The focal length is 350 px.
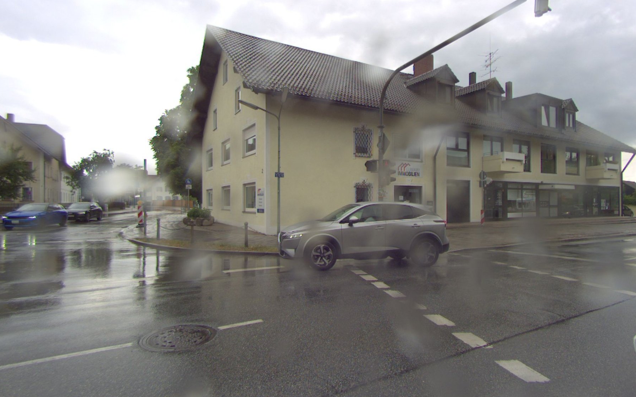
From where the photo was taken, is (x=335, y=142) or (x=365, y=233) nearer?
(x=365, y=233)

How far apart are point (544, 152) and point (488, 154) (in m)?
9.47

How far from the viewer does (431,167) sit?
20.8 metres

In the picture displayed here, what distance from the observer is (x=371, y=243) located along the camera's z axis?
27.5 ft

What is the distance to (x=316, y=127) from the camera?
1684cm

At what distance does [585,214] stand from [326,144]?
80.0 ft

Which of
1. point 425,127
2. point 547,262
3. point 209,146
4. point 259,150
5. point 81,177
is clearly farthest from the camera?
point 81,177

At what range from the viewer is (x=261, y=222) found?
51.5ft

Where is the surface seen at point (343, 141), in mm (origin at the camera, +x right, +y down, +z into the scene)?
(1271, -2760, 17666)

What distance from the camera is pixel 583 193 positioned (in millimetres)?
35304

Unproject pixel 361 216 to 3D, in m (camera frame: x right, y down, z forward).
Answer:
(1.03, 0.41, 8.39)

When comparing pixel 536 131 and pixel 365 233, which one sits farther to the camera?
pixel 536 131

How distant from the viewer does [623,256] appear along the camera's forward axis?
33.7 ft

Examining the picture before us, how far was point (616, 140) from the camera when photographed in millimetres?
32981

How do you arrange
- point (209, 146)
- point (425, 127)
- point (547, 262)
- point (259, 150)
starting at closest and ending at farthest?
point (547, 262) < point (259, 150) < point (425, 127) < point (209, 146)

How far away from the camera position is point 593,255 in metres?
10.5

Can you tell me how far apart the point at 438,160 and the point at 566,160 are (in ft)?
51.3

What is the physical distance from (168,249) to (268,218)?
14.7 feet

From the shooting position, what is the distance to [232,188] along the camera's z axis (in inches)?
766

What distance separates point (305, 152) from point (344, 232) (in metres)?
8.87

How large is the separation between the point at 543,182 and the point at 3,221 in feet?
112

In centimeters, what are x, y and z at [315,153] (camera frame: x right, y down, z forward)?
(-14, -207, 1680)

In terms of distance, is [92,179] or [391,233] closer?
[391,233]
